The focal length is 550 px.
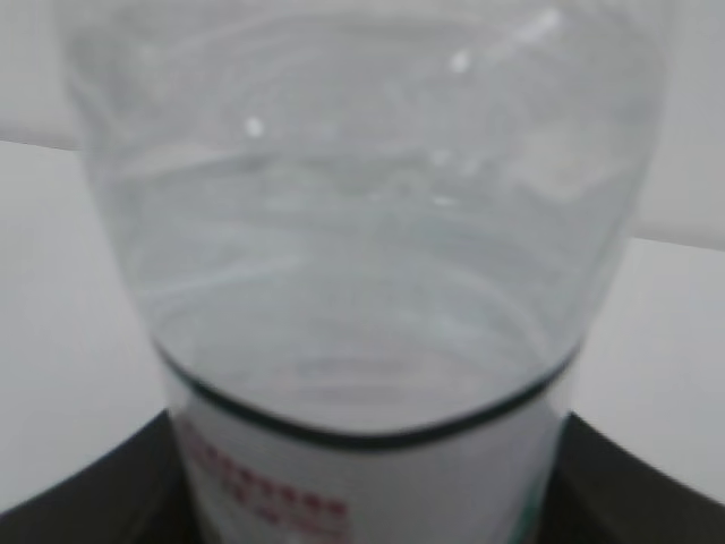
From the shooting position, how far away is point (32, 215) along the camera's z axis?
40.5 cm

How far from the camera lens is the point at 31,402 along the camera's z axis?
0.889 feet

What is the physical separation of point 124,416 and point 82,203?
218 mm

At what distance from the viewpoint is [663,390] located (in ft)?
0.917

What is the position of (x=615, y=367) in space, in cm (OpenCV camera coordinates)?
(13.1, 6.0, 29.2)

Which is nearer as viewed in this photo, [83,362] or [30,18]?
[83,362]

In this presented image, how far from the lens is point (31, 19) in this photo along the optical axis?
0.423 metres

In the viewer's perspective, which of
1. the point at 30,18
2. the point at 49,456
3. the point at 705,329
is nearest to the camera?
the point at 49,456

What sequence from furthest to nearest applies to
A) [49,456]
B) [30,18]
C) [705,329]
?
[30,18], [705,329], [49,456]

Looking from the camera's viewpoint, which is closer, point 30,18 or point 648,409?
point 648,409

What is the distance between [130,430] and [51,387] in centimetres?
5.5

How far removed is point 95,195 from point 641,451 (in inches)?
15.00

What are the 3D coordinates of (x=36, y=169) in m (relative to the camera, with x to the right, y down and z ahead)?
(-0.270, -0.068, 0.461)

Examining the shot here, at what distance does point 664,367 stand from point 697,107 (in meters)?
0.165

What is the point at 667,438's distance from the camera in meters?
0.256

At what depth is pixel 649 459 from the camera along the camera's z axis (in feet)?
0.810

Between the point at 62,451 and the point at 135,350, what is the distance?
0.205 ft

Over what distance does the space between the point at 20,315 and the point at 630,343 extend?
1.126 ft

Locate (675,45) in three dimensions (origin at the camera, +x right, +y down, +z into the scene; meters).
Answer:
(0.181, -0.120, 0.326)

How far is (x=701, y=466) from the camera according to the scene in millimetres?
243

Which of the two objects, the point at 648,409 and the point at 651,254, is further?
the point at 651,254

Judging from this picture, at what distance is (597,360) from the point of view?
0.969ft

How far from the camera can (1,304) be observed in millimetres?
329
